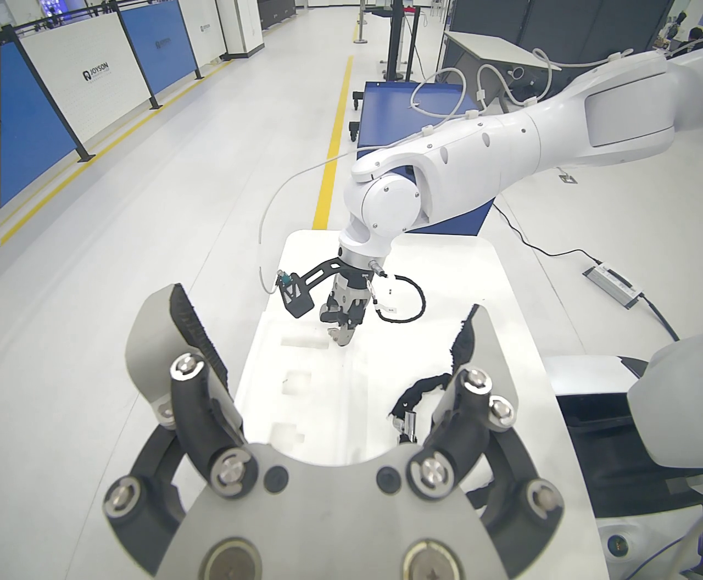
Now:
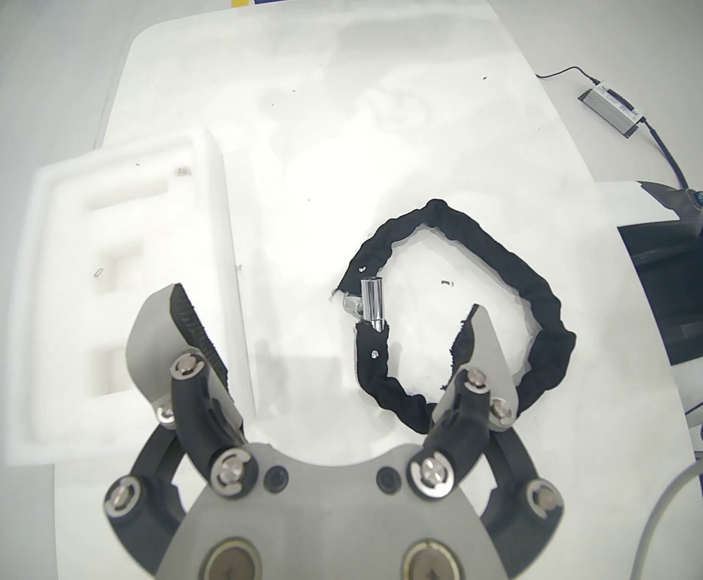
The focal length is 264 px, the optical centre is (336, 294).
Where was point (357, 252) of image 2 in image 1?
[402, 395]
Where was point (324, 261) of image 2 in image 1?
[384, 395]
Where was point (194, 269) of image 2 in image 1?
[322, 389]
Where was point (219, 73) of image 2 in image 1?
hidden
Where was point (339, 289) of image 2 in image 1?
[391, 413]
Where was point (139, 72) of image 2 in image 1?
[290, 260]
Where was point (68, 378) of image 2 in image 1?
[250, 434]
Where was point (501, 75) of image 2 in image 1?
[493, 298]
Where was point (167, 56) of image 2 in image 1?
[306, 254]
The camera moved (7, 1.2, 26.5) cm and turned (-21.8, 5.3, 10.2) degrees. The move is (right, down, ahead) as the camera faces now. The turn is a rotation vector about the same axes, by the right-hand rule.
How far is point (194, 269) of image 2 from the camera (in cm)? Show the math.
Match in image 1: (322, 389)
Lens distortion: small
With the camera's turn undone = (322, 389) rotated by (21.8, -5.3, -10.2) degrees = (306, 288)
Disparity in x = 306 − 194 = 112 px
Pixels from centre = 306 − 336 = -30 px
Depth = (focal length × move right − pixels from centre × move ahead) ÷ disparity = (264 × 7 − (-30) × 26.5) ÷ 112 = (1848 − (-795)) ÷ 112 = 2643 ÷ 112 = 23.6 cm
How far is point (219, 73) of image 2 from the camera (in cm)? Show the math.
Match in image 1: hidden, so can't triangulate
Depth by eye ≈ 35.7 cm
